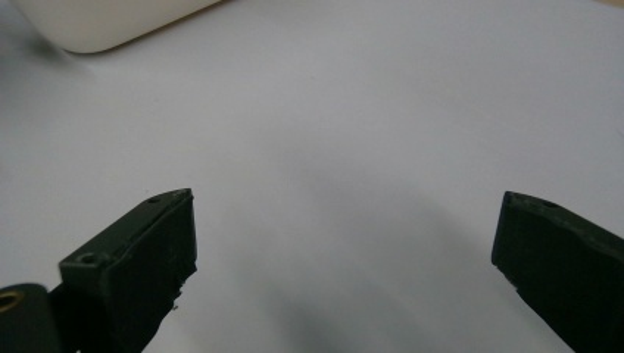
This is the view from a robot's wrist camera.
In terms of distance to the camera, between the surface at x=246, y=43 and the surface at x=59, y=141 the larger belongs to the surface at x=246, y=43.
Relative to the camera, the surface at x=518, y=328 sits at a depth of 12.2 centimetres.
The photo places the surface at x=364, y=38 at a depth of 24.3 centimetres.
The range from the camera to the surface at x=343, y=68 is 22.2 centimetres.
